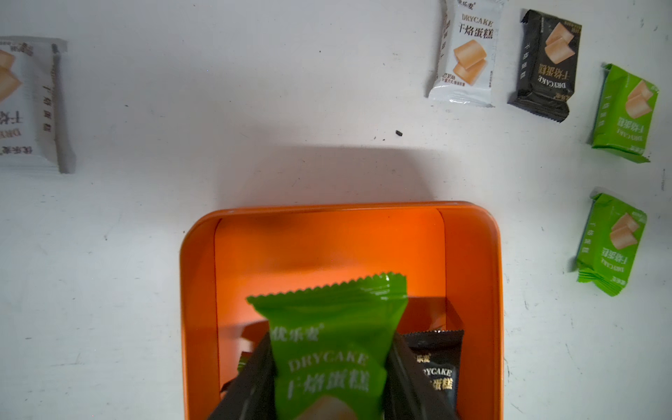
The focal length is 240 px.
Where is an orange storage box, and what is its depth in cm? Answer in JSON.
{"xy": [250, 251], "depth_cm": 17.8}
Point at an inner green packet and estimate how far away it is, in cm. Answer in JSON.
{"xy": [607, 241], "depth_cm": 20.9}
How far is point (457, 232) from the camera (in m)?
0.18
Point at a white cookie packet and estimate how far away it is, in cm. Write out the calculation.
Position in the image: (463, 85)
Endpoints: (440, 46), (495, 53)
Size in the image = sqrt((495 - 440)^2 + (53 - 46)^2) = 55 px
Physical size: about 4.4 cm
Distance from the camera = focal length * physical size / size in the image = 240 * 4.4 / 55 = 19.2 cm
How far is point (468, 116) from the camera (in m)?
0.20
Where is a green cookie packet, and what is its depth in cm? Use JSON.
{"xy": [332, 324], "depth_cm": 7.4}
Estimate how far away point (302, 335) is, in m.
0.07
